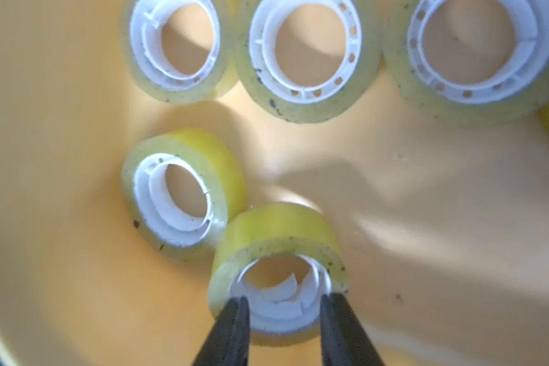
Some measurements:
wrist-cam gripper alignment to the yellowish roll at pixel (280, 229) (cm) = 0 right, 3 up
